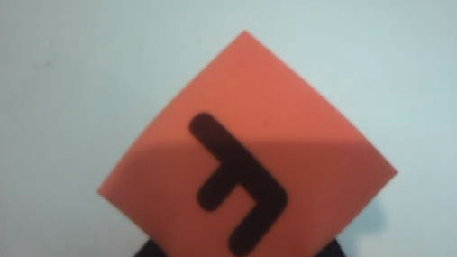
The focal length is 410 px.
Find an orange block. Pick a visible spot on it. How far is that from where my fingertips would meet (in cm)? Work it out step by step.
Where the fingertips would meet: at (248, 230), depth ≈ 9.6 cm
Orange block: at (250, 171), depth ≈ 9.3 cm
Forward = object depth - fingertip depth = 9.3 - 9.6 = -0.3 cm
Right of the fingertips ≈ 0.1 cm
Down from the fingertips ≈ -1.4 cm
Straight-line distance = √(forward² + right² + down²) = √((-0.3)² + 0.1² + (-1.4)²) = 1.4 cm
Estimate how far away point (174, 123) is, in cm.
9.7
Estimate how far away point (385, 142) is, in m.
0.252
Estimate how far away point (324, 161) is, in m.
0.094
